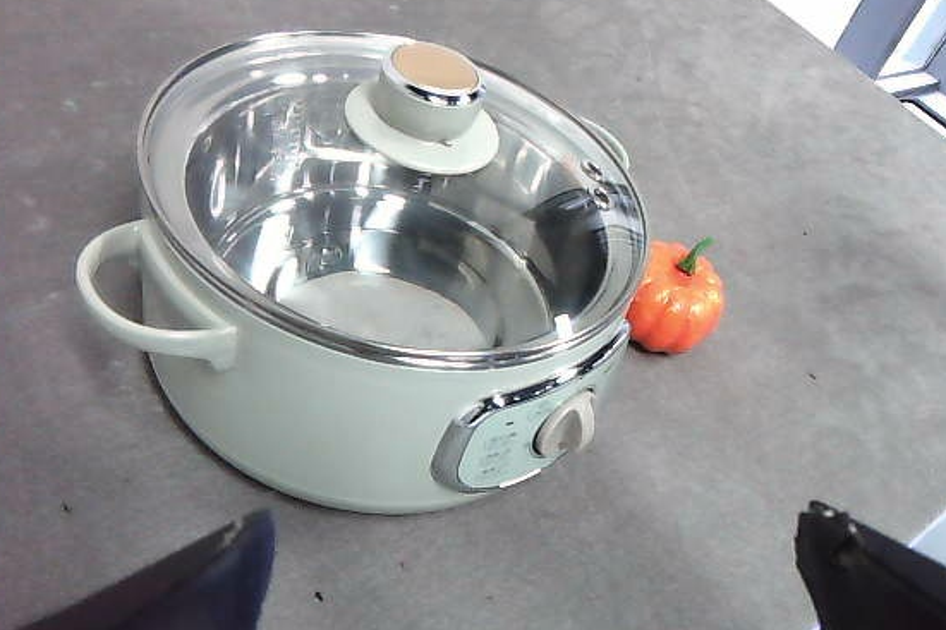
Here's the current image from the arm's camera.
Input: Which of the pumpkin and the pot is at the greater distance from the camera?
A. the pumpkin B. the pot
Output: A.
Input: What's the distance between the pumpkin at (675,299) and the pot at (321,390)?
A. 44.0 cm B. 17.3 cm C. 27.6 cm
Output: C.
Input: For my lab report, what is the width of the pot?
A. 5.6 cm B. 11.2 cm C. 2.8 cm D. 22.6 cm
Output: D.
